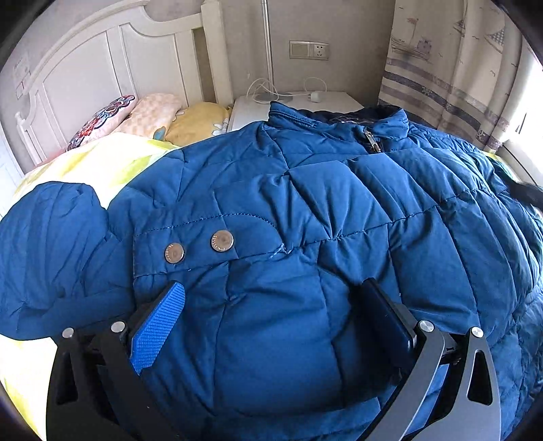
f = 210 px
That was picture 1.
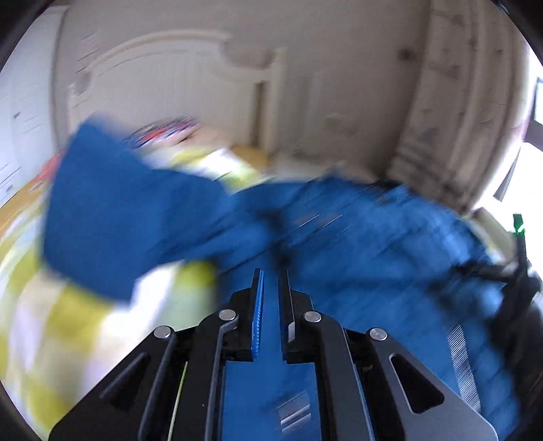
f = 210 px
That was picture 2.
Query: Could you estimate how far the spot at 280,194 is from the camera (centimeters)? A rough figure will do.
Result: 34
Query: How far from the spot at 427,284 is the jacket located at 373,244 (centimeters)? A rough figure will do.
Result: 9
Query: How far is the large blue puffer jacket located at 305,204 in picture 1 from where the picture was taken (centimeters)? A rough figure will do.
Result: 12
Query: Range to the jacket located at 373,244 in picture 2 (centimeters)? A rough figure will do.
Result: 24
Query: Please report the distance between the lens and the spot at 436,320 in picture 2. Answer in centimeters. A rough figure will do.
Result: 17
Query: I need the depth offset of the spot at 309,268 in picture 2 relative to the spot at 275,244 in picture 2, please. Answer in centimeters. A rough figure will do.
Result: -3
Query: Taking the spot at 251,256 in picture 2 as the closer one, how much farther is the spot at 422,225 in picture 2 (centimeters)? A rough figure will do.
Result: 8
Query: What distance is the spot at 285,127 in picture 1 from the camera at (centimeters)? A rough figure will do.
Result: 22
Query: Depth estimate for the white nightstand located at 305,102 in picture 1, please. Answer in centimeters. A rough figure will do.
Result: 69
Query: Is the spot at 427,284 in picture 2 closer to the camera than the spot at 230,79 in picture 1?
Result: Yes.
